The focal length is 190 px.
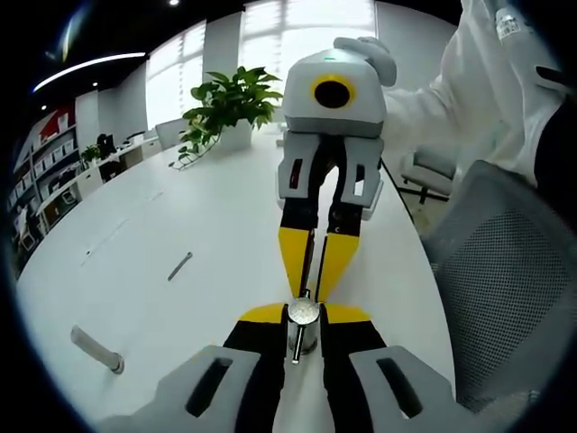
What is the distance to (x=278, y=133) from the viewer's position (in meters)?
1.09

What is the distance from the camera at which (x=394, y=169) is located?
2087 millimetres

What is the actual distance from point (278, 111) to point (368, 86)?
7.780 ft

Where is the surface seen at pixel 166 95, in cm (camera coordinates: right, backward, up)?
(-245.2, -225.1, 227.9)

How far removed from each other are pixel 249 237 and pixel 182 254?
102 millimetres

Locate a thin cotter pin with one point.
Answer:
[297,347]

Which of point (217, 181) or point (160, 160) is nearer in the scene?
point (217, 181)

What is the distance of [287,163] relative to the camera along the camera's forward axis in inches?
5.63

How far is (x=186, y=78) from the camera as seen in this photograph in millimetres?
2054

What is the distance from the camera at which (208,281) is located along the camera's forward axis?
0.637 feet

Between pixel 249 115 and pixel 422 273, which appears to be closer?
pixel 422 273

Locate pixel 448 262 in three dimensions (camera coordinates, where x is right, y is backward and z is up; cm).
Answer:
(21.2, -20.9, -6.0)

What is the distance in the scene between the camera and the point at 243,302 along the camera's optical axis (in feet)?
0.58

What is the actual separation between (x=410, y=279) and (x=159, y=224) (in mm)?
412

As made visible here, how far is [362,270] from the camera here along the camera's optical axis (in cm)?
21.6

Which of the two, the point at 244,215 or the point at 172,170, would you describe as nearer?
the point at 244,215

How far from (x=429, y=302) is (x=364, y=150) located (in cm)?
18.2

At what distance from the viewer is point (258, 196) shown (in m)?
0.37
